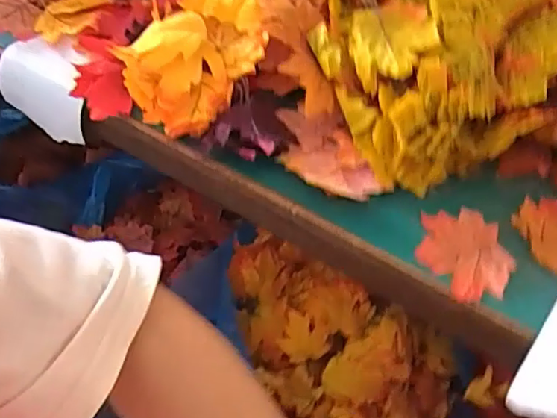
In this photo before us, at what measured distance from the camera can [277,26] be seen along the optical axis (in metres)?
0.573

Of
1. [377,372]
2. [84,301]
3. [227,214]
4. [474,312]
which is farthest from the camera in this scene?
[227,214]

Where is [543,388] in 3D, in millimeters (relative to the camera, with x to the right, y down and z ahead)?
(201, 136, 407)

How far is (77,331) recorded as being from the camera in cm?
28.6

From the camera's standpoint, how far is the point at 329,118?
579 millimetres

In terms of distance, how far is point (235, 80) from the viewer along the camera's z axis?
0.584 metres

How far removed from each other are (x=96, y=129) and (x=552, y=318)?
19.92 inches

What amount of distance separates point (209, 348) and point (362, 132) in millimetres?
295

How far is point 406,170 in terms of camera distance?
0.515 meters

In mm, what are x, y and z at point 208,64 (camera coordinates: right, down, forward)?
(-76, -157, 603)

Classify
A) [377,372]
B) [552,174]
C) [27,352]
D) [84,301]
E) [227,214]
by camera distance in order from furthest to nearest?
[227,214] > [377,372] > [552,174] > [84,301] > [27,352]

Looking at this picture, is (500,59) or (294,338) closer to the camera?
(500,59)

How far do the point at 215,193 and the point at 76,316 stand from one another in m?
0.307

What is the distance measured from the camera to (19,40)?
0.695 meters

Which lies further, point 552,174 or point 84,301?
point 552,174

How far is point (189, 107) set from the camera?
1.950 feet

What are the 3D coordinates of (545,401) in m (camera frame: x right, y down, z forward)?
(0.200, 0.144, 0.402)

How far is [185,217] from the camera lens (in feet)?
4.165

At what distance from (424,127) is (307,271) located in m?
0.569

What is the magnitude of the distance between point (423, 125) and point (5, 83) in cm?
51.3

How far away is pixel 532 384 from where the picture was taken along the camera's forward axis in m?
0.408

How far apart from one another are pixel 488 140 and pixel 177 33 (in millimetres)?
348

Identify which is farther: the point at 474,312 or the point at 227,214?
the point at 227,214
